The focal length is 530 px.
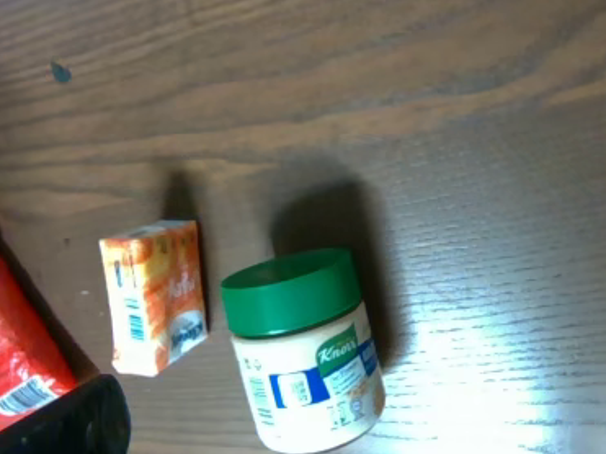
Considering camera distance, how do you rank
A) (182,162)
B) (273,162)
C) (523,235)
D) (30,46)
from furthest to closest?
(30,46), (182,162), (273,162), (523,235)

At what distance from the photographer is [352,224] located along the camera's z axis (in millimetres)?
281

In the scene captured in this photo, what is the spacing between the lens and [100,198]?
13.62 inches

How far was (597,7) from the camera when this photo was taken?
21.1 centimetres

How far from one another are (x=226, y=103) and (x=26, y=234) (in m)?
0.177

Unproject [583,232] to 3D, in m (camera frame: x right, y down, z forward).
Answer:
(0.132, 0.003, 0.232)

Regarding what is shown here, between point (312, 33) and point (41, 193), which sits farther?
point (41, 193)

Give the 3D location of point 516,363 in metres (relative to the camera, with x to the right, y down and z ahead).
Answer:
(0.109, 0.070, 0.259)

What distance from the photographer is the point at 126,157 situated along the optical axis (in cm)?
33.1

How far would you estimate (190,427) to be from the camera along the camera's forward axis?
35.8 cm

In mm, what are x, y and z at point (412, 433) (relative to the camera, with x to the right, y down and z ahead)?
(62, 116, 293)

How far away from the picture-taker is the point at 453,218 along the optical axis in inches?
10.11

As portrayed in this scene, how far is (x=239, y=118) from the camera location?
29.4cm

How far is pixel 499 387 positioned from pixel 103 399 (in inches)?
8.84

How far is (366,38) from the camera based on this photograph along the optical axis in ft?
0.840

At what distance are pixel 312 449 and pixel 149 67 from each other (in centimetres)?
22.1

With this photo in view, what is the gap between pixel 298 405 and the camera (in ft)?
0.774

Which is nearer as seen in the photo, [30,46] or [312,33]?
[312,33]

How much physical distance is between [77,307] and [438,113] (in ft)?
0.882

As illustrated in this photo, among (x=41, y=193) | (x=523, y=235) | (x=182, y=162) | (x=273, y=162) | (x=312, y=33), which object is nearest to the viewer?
(x=523, y=235)

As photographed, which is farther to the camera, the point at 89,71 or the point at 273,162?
the point at 89,71

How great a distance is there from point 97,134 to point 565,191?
268 millimetres
